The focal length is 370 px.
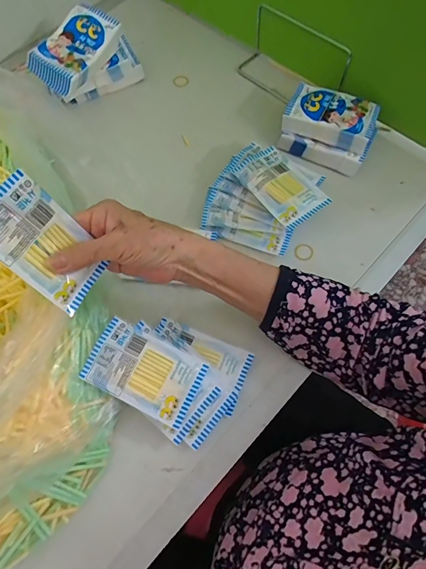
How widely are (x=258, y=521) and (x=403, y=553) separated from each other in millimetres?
157

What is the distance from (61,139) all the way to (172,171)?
14.0 cm

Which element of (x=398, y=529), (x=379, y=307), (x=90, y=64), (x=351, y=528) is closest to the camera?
(x=398, y=529)

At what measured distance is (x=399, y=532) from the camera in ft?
0.828

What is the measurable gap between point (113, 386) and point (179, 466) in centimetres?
9.8

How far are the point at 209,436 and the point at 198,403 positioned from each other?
0.036m

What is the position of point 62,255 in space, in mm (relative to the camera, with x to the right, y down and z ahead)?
(-122, -24, 301)

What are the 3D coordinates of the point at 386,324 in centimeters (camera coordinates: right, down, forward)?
(15.3, 3.6, 32.8)

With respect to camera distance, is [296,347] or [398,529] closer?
[398,529]

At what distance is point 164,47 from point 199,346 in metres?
0.475

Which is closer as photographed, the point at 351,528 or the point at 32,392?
the point at 351,528

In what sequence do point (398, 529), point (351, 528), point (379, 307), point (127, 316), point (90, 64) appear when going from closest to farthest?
1. point (398, 529)
2. point (351, 528)
3. point (379, 307)
4. point (127, 316)
5. point (90, 64)

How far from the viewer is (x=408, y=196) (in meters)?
0.467

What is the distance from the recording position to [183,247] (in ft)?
1.060

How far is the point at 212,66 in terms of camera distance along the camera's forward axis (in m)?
0.556

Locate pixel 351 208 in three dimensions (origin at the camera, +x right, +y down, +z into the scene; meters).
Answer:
(0.170, -0.092, 0.454)

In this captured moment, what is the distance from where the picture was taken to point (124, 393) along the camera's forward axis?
34.5 centimetres

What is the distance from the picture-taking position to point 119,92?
532mm

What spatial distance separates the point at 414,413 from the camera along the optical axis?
0.340 m

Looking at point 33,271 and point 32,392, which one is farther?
point 32,392

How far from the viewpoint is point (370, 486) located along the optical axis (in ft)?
0.974

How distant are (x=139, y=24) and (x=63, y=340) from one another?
0.521m

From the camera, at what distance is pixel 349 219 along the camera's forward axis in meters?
0.450
